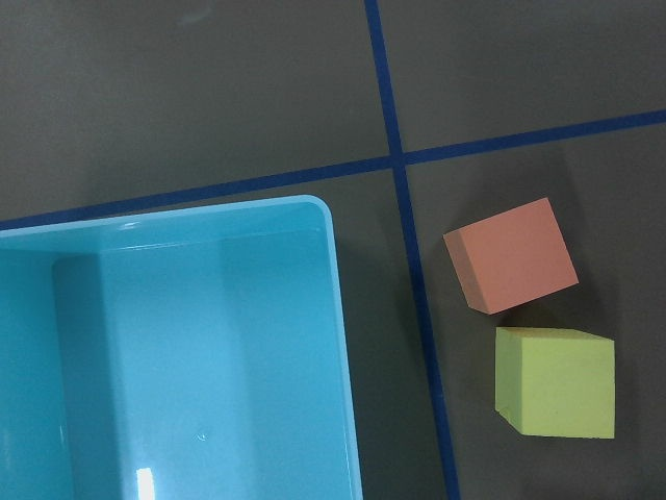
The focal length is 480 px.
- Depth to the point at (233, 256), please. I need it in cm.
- Approximately 38.5cm.
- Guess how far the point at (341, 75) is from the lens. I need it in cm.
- The camera is 38.5cm from the point at (341, 75).
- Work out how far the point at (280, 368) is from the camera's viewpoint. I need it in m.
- It's 0.382m away.
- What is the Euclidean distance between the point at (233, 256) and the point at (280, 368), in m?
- Roughly 0.096m in a straight line.
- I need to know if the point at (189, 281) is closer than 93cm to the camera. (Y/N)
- Y
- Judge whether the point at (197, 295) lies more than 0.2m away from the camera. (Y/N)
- Y
